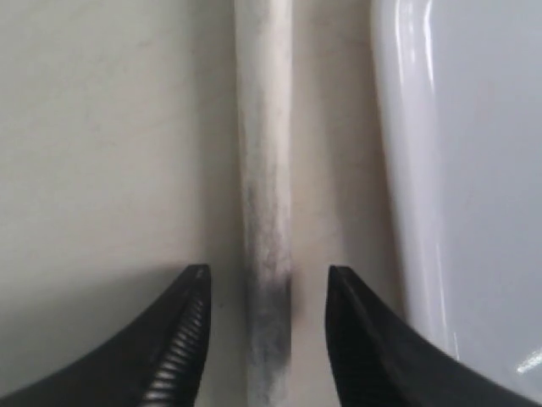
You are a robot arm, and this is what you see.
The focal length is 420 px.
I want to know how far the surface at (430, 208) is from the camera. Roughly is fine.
about 13 cm
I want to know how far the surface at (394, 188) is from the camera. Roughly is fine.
about 12 cm
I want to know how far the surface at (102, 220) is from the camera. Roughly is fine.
about 12 cm
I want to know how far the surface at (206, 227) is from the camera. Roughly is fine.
about 12 cm
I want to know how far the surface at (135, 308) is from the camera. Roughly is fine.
about 13 cm
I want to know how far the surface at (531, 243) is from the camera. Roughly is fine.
about 14 cm
